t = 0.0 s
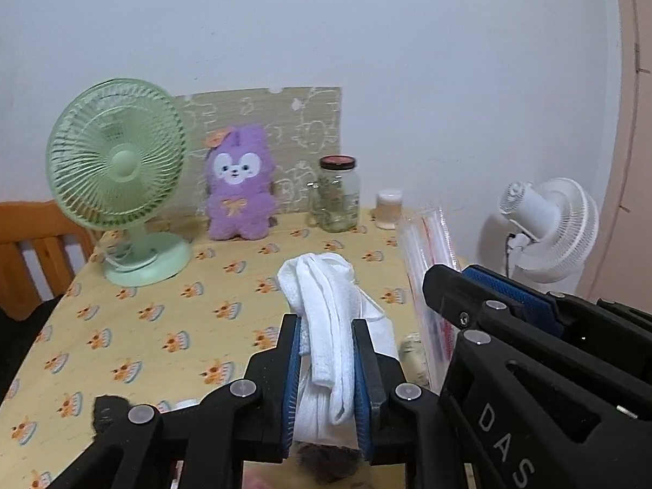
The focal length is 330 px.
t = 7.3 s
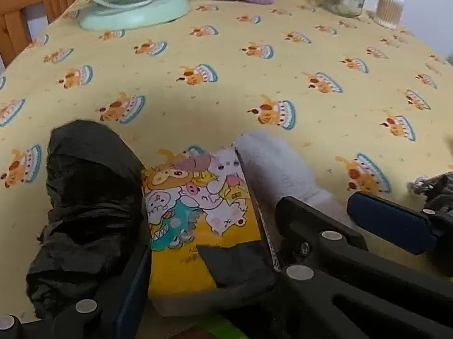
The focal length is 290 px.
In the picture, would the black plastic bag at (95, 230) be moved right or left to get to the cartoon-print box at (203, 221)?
Right.
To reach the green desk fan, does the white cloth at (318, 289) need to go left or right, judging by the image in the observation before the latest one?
Left.
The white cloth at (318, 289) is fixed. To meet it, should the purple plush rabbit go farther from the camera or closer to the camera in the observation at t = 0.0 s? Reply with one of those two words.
Closer.
